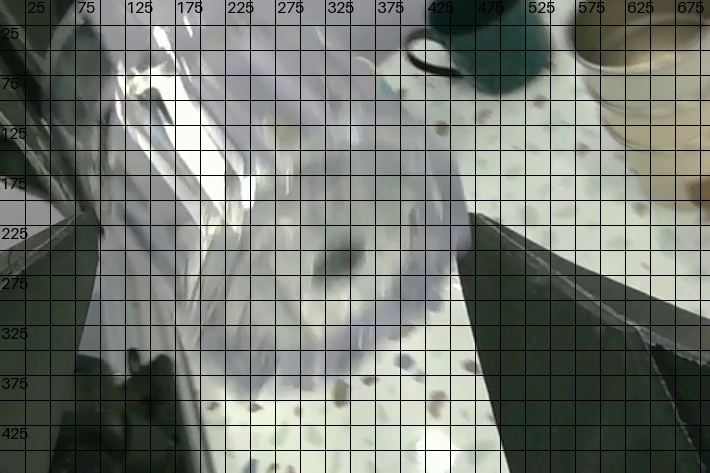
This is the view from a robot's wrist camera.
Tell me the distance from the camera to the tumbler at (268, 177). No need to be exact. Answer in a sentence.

I'd say 11 centimeters.

